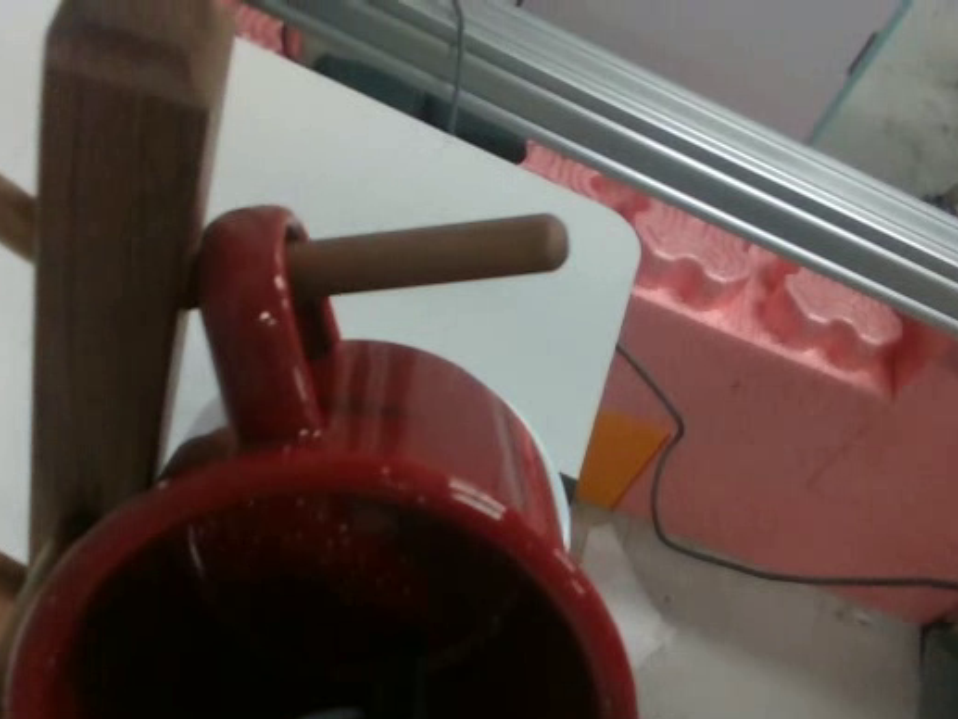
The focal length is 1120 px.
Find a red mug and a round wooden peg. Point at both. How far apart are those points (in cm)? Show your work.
Red mug: at (321, 629), depth ≈ 26.3 cm
Round wooden peg: at (432, 256), depth ≈ 18.0 cm
Gap across the image ≈ 8.0 cm
Depth gap = 26.3 - 18.0 = 8.3 cm
Total distance = √(gap across the image² + depth gap²) = √(8.0² + 8.3²) = 11.5 cm
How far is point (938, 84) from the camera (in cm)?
209.6
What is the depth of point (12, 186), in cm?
17.7
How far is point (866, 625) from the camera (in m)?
1.282
